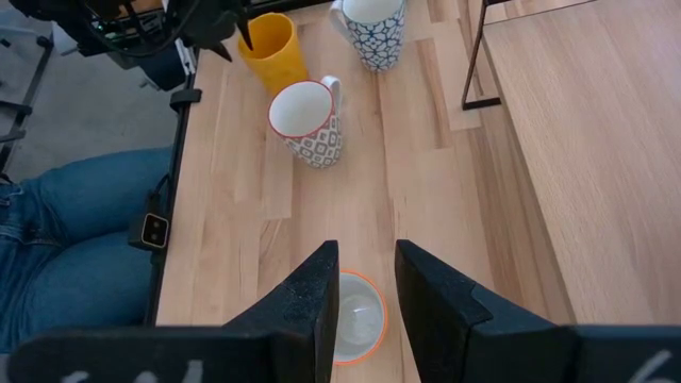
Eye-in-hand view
[request] Along the gripper frame's vertical axis, how far is the blue-patterned mug from where the gripper points? Report lengths in centimetres.
[reply] 9.9 centimeters up
[request] How far from the camera would you say the blue-patterned mug is? Report lengths in centimetres.
[reply] 46.0 centimeters
[request] Which way is the blue-patterned mug from the gripper, left or right?
[reply] right
